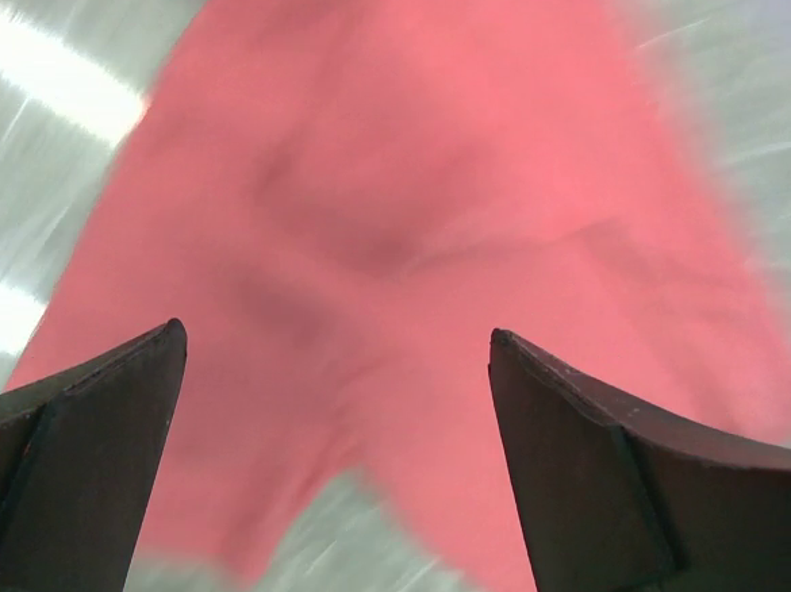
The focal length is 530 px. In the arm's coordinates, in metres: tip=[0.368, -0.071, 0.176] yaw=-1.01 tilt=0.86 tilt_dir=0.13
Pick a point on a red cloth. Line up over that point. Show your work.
Red cloth: at (399, 153)
Where the gripper would land: (220, 272)
Offset right in the picture: about 0.110 m
Offset up in the picture: about 0.070 m
Picture right, in the arm's axes = (cos(yaw), sin(yaw)) = (cos(-1.01), sin(-1.01)) = (0.532, -0.847)
Picture up, in the arm's axes = (-sin(yaw), cos(yaw)) = (0.847, 0.532)
Move = offset right * picture right + offset up * picture up = 0.110 * (0.532, -0.847) + 0.070 * (0.847, 0.532) = (0.118, -0.056) m
Target = tip + move = (0.368, -0.071) + (0.118, -0.056) = (0.486, -0.127) m
Distance to move = sqrt(0.118^2 + (-0.056)^2) = 0.131 m
Lined up to begin with (within 0.02 m)? 0.131 >= 0.02, so no
